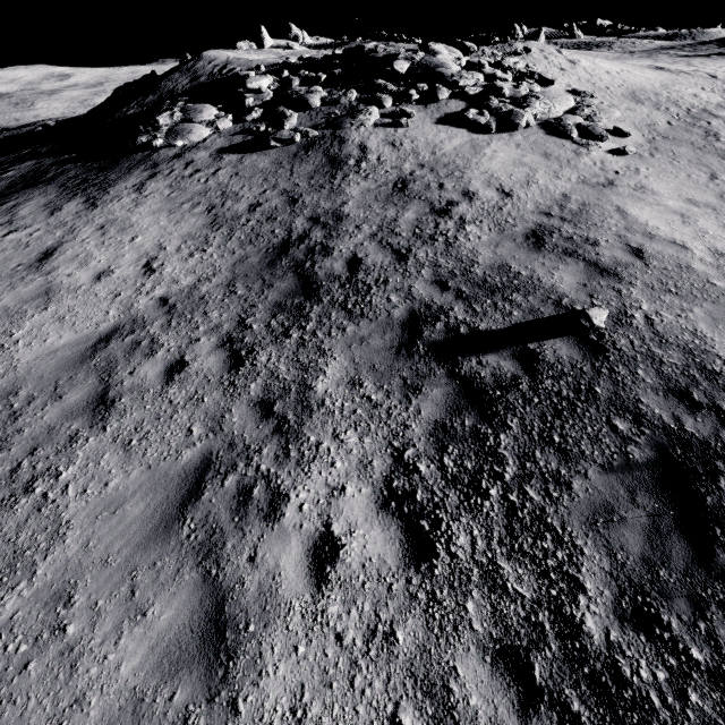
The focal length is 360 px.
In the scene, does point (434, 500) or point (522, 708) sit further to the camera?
point (434, 500)

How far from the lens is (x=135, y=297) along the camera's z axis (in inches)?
308

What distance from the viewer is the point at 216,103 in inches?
606

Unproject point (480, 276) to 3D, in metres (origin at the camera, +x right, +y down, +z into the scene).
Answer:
(2.37, -1.71, 7.25)

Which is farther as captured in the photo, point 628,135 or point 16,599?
point 628,135

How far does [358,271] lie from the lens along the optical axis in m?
7.71

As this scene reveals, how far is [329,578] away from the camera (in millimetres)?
3662

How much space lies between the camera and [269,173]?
443 inches

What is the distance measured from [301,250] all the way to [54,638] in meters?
7.44

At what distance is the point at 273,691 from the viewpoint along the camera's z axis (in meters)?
3.04

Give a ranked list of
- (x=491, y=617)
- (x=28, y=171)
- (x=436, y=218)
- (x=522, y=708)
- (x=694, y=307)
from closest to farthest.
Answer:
(x=522, y=708)
(x=491, y=617)
(x=694, y=307)
(x=436, y=218)
(x=28, y=171)

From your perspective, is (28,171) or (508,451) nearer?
(508,451)

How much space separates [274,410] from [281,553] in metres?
2.05

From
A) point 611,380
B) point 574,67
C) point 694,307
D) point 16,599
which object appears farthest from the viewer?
point 574,67

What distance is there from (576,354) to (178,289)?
7.89 m

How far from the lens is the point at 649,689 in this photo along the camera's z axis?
3.05 m

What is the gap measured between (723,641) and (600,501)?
1390 millimetres

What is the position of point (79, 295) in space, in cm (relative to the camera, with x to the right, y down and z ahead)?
(-616, -147, 790)

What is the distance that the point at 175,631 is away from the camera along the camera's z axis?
3438 millimetres

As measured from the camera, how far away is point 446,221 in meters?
8.81

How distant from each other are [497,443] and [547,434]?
0.68 meters

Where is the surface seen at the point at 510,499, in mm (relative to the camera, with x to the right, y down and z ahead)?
(1743, 1609, 4273)

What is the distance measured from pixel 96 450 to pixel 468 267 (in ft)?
23.5
